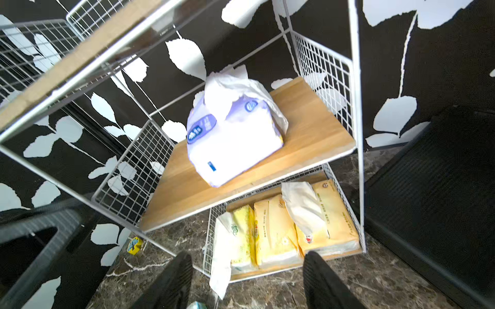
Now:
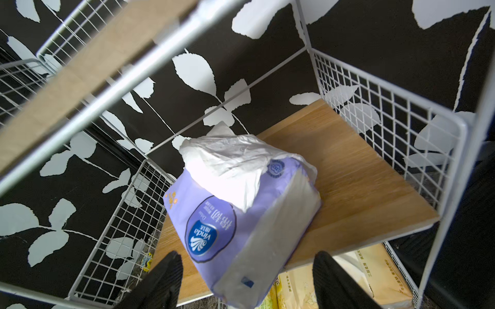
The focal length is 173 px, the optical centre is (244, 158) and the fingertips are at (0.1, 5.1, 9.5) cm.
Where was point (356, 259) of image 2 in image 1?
[319, 212]
